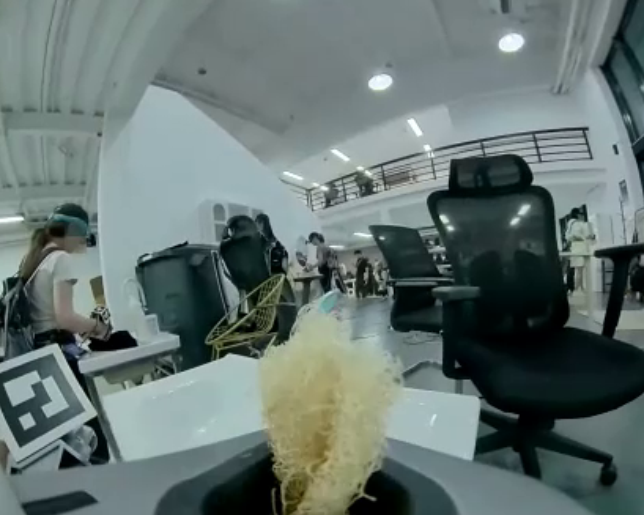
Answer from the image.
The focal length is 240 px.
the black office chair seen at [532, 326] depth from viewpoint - 2.2 ft.
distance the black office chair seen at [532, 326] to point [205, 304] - 6.0 ft.
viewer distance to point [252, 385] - 1.6 ft.
